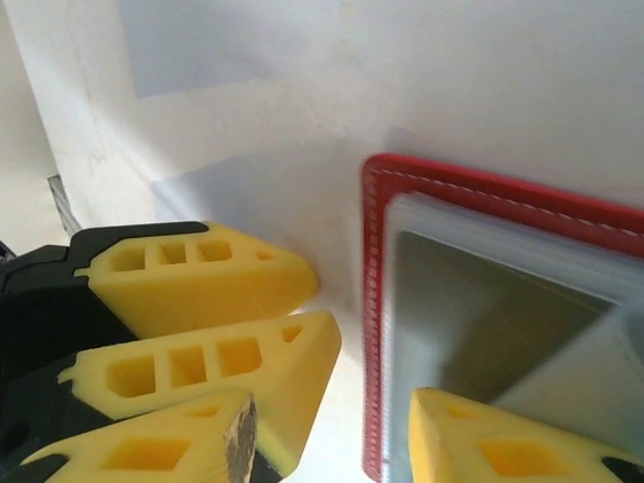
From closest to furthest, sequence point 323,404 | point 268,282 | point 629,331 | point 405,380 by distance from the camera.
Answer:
point 629,331, point 405,380, point 268,282, point 323,404

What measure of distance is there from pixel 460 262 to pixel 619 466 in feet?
0.127

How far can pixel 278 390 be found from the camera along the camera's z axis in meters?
0.098

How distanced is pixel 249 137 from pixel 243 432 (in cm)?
9.1

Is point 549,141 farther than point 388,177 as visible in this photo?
No

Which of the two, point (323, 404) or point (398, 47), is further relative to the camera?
point (323, 404)

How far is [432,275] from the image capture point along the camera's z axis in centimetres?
9.1

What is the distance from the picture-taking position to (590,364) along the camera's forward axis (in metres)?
0.070

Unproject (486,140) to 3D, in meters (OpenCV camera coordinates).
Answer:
(0.029, -0.018, 0.079)

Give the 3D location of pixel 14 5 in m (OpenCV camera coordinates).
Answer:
(-0.249, -0.191, 0.363)

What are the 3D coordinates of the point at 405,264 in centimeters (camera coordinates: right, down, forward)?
(1.8, 0.5, 9.6)

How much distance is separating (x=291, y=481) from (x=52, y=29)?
0.317 meters

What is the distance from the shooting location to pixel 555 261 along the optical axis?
0.071m

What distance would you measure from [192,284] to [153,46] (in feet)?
0.346

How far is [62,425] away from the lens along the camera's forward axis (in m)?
0.089

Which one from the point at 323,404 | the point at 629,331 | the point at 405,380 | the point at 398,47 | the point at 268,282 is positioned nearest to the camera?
the point at 629,331

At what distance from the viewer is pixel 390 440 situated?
0.418 ft

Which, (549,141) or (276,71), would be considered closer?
(549,141)

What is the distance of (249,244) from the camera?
138mm

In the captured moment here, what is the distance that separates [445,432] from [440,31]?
68 mm

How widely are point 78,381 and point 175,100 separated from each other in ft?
0.391

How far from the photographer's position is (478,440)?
0.227ft

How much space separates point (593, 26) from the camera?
2.40 inches
